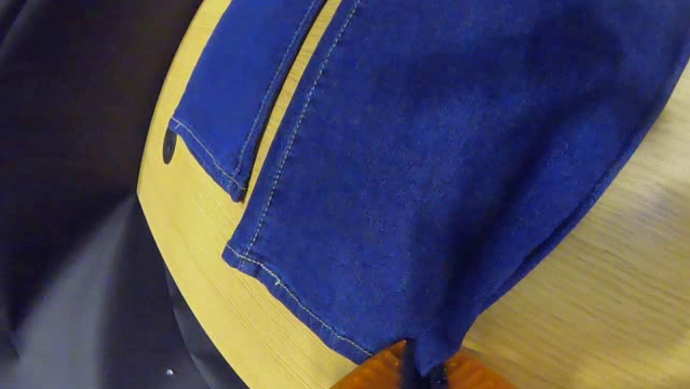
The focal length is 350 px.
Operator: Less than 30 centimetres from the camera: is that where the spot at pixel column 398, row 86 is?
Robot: yes
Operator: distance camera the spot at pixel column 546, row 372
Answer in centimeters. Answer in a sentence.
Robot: The spot at pixel column 546, row 372 is at a depth of 11.4 centimetres.
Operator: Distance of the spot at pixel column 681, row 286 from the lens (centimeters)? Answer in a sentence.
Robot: The spot at pixel column 681, row 286 is at a depth of 7.9 centimetres.
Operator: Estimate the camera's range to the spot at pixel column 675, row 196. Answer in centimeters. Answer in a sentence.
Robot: In this image, the depth of the spot at pixel column 675, row 196 is roughly 8.5 centimetres.
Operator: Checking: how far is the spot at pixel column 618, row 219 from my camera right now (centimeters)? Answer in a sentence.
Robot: The range from the camera to the spot at pixel column 618, row 219 is 10.1 centimetres.
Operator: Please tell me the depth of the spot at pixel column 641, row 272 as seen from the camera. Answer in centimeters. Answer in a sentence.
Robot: The range from the camera to the spot at pixel column 641, row 272 is 9.2 centimetres.
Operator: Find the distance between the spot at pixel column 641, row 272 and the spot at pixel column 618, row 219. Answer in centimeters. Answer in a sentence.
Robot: The Euclidean distance from the spot at pixel column 641, row 272 to the spot at pixel column 618, row 219 measures 2.7 centimetres.
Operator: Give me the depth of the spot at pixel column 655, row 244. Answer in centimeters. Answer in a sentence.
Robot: The estimated depth of the spot at pixel column 655, row 244 from the camera is 8.9 centimetres.
